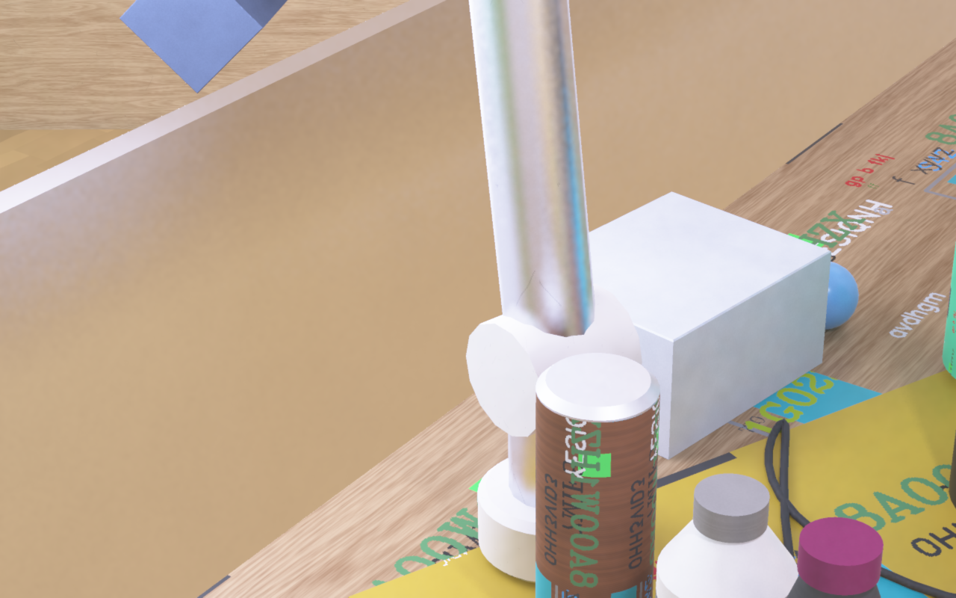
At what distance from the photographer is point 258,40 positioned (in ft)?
10.968

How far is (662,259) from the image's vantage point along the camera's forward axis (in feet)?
3.430

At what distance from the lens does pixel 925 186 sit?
1.293 m

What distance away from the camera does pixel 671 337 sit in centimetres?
97.0

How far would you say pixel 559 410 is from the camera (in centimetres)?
79.8

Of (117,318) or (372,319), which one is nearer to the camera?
(117,318)

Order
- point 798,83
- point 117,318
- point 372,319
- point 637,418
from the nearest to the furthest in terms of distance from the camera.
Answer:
point 637,418 < point 117,318 < point 372,319 < point 798,83

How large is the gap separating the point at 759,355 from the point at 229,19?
0.336 meters

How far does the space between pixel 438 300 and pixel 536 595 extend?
53.1 cm

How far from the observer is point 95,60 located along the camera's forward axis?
3.367 meters

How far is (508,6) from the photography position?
0.803 metres

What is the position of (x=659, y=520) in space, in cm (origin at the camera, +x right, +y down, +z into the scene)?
(9.1, 11.0, 95.2)

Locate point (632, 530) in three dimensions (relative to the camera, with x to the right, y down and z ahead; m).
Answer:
(0.066, 0.100, 0.823)

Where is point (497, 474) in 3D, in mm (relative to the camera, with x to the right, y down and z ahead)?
(10, 85, 928)

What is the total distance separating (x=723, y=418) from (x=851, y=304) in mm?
129

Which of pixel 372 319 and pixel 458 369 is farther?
pixel 458 369

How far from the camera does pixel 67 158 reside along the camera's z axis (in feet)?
10.894

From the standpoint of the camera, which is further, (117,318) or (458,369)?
(458,369)

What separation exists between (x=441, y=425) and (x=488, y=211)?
385mm

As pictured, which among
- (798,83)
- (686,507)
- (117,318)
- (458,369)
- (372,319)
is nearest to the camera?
(686,507)

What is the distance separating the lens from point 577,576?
0.831m

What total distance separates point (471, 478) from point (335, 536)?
8.4 cm

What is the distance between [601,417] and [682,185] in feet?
2.864
